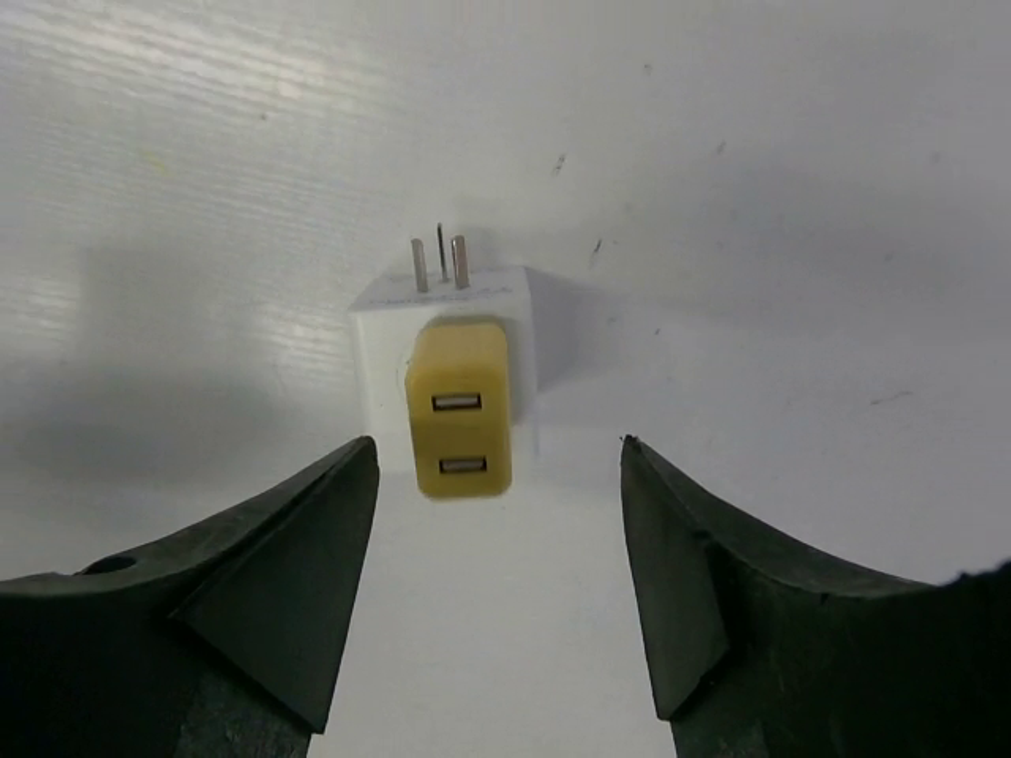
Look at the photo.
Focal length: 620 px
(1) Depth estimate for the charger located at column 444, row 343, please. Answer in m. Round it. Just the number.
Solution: 0.16
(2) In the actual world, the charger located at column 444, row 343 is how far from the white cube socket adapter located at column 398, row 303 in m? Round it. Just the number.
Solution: 0.03
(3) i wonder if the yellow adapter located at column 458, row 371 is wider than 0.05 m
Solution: no
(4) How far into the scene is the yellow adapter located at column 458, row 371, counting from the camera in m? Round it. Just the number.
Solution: 0.15
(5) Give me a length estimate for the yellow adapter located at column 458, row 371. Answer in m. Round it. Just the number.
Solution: 0.05
